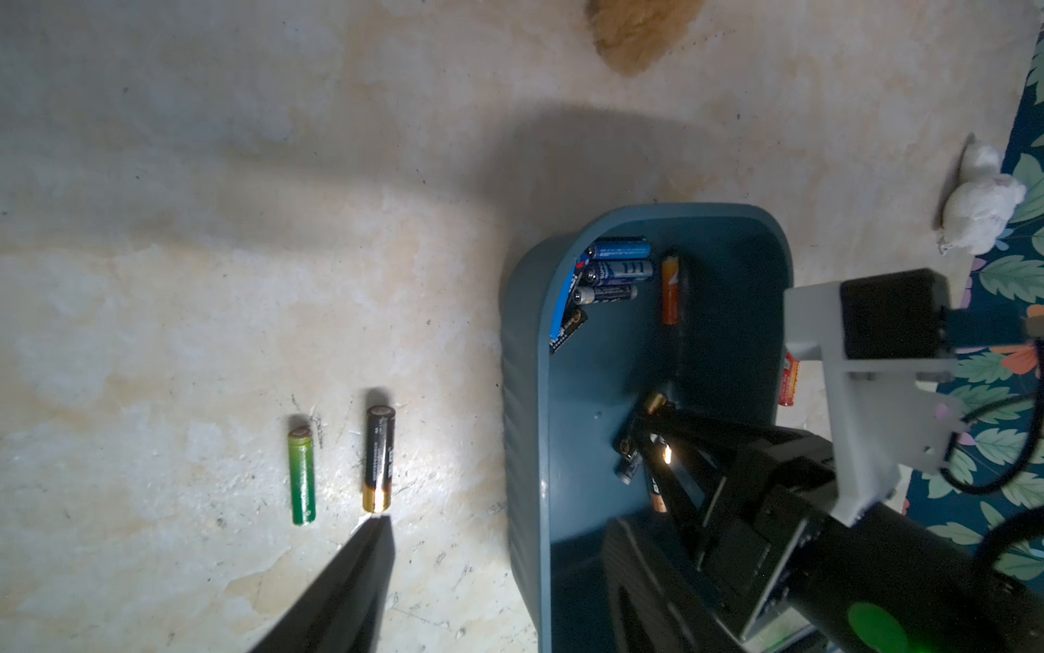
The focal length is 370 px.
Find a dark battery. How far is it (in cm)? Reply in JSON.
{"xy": [378, 413], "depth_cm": 17.7}
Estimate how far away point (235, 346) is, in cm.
15.6
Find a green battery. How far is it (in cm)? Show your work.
Pixel: (302, 470)
Edge pixels: (299, 427), (304, 523)
Apparent span = √((304 − 299)² + (523 − 427)²) = 96 px
Actual span ≈ 4.4 cm
Depth = focal length × actual span / apparent span = 370 × 4.4 / 96 = 17.0 cm
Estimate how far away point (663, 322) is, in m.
0.250
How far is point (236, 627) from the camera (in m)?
0.178
